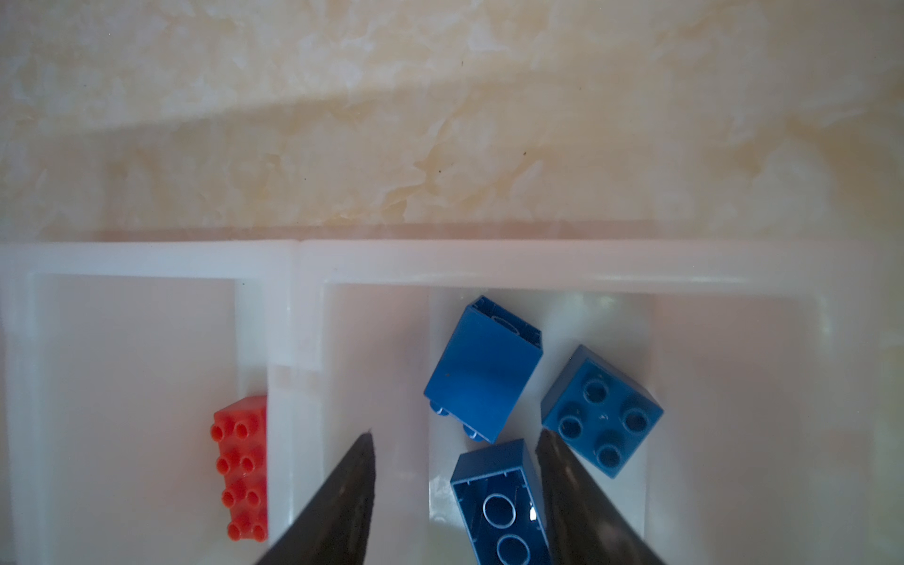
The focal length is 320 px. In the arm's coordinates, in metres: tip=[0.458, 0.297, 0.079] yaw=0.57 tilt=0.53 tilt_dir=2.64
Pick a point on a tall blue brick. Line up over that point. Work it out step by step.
Tall blue brick: pixel (484, 372)
Spot straight below the gripper: (470, 413)
Gap right in the picture ≈ 0.005 m
Gap up in the picture ≈ 0.015 m
Picture right, in the arm's axes = (cos(yaw), sin(yaw)) = (cos(0.57), sin(0.57)) = (0.842, 0.540)
Picture up, in the arm's axes = (-sin(yaw), cos(yaw)) = (-0.540, 0.842)
Move = gap right × picture right + gap up × picture up = 0.005 × (0.842, 0.540) + 0.015 × (-0.540, 0.842) = (-0.004, 0.015) m
New position = tip + move = (0.458, 0.297) + (-0.004, 0.015) = (0.454, 0.312) m
Length of the move = √((-0.004)² + 0.015²) = 0.016 m
Lined up before the move (within 0.02 m)? 0.016 < 0.02, so yes
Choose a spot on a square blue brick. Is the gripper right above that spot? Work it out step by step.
Square blue brick: pixel (601, 411)
Spot straight below the gripper: (470, 413)
Gap right in the picture ≈ 0.048 m
Gap up in the picture ≈ 0.000 m
Picture right, in the arm's axes = (cos(yaw), sin(yaw)) = (cos(0.57), sin(0.57)) = (0.842, 0.540)
Picture up, in the arm's axes = (-sin(yaw), cos(yaw)) = (-0.540, 0.842)
Move = gap right × picture right + gap up × picture up = 0.048 × (0.842, 0.540) + 0.000 × (-0.540, 0.842) = (0.040, 0.026) m
New position = tip + move = (0.458, 0.297) + (0.040, 0.026) = (0.498, 0.323) m
Length of the move = √(0.040² + 0.026²) = 0.048 m
Lined up (within 0.02 m)? 0.048 ≥ 0.02, so no
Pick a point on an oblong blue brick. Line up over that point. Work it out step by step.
Oblong blue brick: pixel (497, 509)
Spot straight below the gripper: (470, 413)
Gap right in the picture ≈ 0.008 m
Gap up in the picture ≈ -0.043 m
Picture right, in the arm's axes = (cos(yaw), sin(yaw)) = (cos(0.57), sin(0.57)) = (0.842, 0.540)
Picture up, in the arm's axes = (-sin(yaw), cos(yaw)) = (-0.540, 0.842)
Move = gap right × picture right + gap up × picture up = 0.008 × (0.842, 0.540) + (-0.043) × (-0.540, 0.842) = (0.030, -0.032) m
New position = tip + move = (0.458, 0.297) + (0.030, -0.032) = (0.488, 0.265) m
Length of the move = √(0.030² + (-0.032)²) = 0.044 m
Lined up before the move (within 0.02 m)? 0.044 ≥ 0.02, so no
